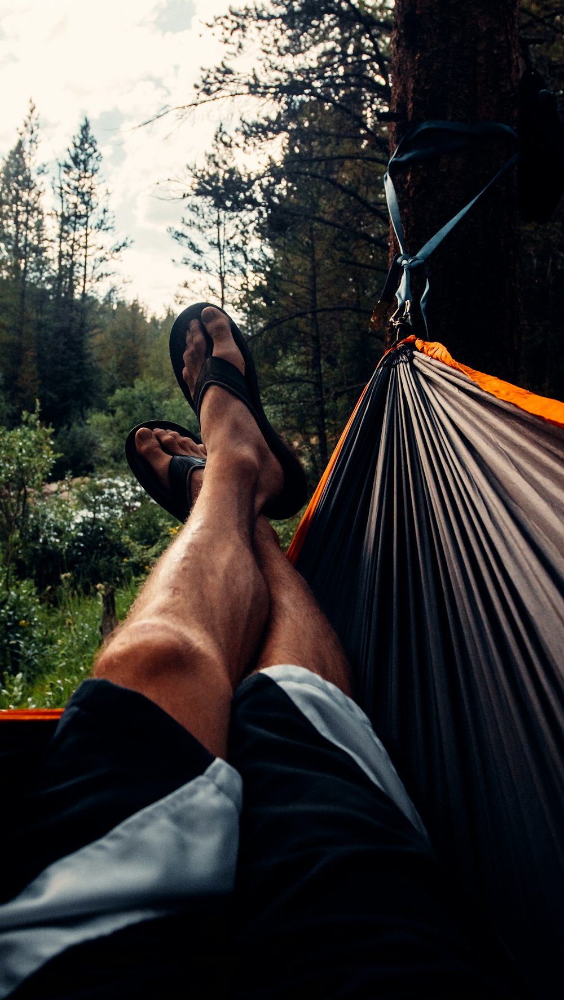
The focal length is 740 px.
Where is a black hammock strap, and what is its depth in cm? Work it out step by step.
Location: (407, 155)
Edge pixels: (375, 325), (459, 123)
Size in pixels = sqrt((459 - 375)^2 + (325 - 123)^2) = 219 px
Physical size ≈ 50.0 cm
Distance from the camera = focal length * physical size / size in pixels = 740 * 50.0 / 219 = 168.9 cm
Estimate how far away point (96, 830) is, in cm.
75.2
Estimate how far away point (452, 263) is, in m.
1.736
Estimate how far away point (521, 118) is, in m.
1.690
